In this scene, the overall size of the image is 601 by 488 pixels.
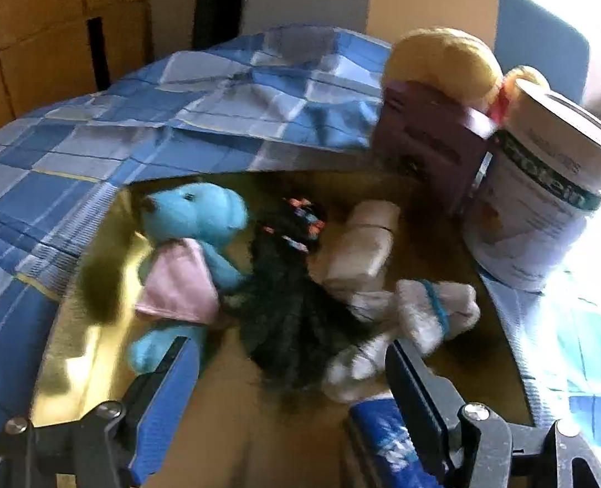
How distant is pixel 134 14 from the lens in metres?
0.971

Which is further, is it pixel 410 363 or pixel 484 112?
pixel 484 112

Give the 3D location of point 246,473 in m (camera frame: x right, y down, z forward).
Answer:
(-0.031, 0.134, 0.164)

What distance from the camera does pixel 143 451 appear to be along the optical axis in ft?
0.208

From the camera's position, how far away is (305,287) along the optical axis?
0.219 m

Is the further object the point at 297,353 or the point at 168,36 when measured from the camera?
the point at 168,36

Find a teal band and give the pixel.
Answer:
[433,313]

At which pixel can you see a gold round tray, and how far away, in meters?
[95,374], 0.197 meters

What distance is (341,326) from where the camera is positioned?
20.8cm

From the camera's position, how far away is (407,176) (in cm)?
29.4

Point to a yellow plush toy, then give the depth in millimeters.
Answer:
(450, 58), 247 millimeters

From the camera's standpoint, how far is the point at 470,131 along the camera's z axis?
0.242 meters

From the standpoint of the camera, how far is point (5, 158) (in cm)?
40.9

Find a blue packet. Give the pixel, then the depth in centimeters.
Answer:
[394, 458], 14.6 centimeters

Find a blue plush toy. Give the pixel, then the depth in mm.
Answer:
(189,230), 223 mm

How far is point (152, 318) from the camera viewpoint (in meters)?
0.205

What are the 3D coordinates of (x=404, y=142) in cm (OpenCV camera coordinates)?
(9.5, -9.3, 29.2)

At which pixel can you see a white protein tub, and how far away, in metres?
(544, 191), 0.218 metres

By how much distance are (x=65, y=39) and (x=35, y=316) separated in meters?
0.970

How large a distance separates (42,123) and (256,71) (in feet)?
1.443

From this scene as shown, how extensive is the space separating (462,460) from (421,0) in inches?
41.09

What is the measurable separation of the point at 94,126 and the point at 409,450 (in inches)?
23.30

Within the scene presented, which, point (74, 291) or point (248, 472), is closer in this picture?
point (248, 472)
